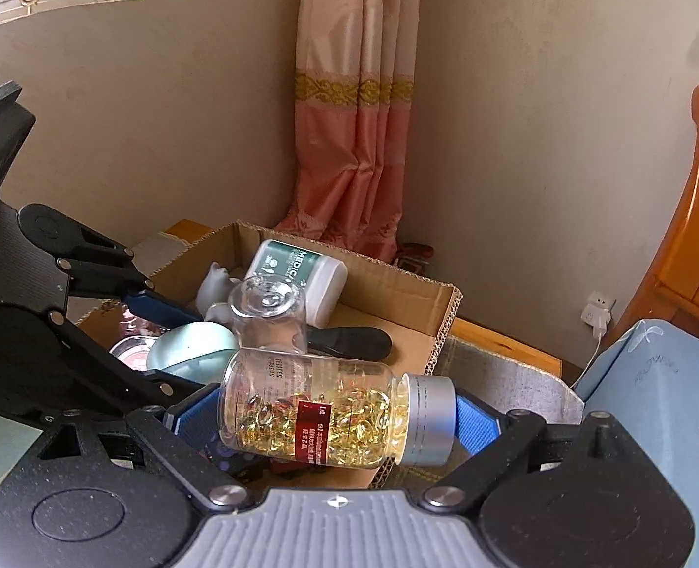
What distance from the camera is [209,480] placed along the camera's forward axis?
0.191 feet

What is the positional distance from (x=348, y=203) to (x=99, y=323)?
1.919 ft

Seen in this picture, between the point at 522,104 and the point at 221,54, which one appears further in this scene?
the point at 522,104

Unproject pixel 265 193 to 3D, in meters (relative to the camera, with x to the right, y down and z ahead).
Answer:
(-0.186, -0.206, 0.794)

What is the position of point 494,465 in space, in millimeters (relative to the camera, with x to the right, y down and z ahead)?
(30, 36, 64)

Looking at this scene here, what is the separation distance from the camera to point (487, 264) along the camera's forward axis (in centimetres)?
102.2

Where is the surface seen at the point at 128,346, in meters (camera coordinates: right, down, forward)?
(-0.173, 0.047, 0.247)

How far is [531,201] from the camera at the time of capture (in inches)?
34.32

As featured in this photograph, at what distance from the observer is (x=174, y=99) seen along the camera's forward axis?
0.473 meters

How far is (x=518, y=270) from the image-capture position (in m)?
0.981

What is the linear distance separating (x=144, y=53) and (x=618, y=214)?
1.062 meters

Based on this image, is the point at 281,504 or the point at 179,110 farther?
the point at 179,110

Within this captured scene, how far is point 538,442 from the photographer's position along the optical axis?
77 mm

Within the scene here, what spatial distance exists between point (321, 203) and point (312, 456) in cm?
69.8

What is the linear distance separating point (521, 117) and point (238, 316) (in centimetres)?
84.3

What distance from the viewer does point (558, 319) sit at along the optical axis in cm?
98.4

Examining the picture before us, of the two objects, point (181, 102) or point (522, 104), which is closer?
point (181, 102)

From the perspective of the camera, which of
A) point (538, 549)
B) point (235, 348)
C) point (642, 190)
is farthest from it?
point (642, 190)

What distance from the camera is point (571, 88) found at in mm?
675

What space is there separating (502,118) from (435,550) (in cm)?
96.5

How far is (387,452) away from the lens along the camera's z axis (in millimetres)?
117

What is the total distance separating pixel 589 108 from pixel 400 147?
498 mm

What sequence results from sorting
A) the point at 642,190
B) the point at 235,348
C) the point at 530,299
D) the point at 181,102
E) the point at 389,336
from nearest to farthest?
the point at 235,348, the point at 389,336, the point at 181,102, the point at 642,190, the point at 530,299
